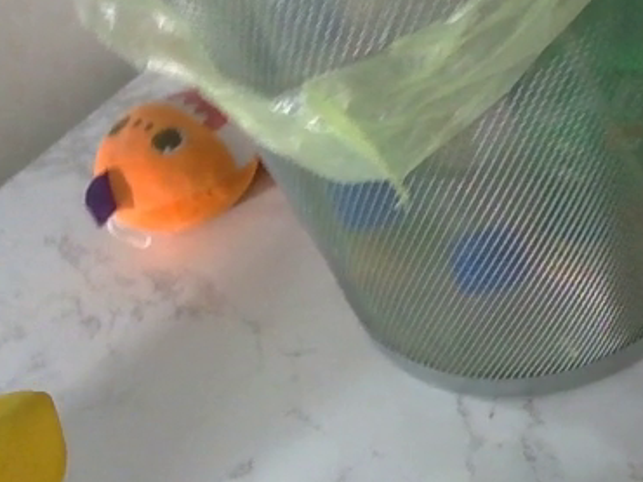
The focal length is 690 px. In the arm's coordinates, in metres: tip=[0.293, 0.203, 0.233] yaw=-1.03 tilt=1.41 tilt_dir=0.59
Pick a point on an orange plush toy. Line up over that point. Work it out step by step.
Orange plush toy: pixel (176, 166)
Where the gripper would land: below the image
Offset right in the image ≈ -0.201 m
Offset up in the image ≈ 0.331 m
Image right, in the arm's axes = (cos(yaw), sin(yaw)) = (cos(-1.03), sin(-1.03)) = (0.515, -0.857)
Image up, in the arm's axes = (-sin(yaw), cos(yaw)) = (0.857, 0.515)
Move = offset right × image right + offset up × image up = -0.201 × (0.515, -0.857) + 0.331 × (0.857, 0.515) = (0.180, 0.343) m
Goal = tip + move = (0.293, 0.203) + (0.180, 0.343) = (0.473, 0.546) m
Length of the move = √(0.180² + 0.343²) = 0.387 m
Lined up to begin with (within 0.02 m)? 0.387 ≥ 0.02, so no
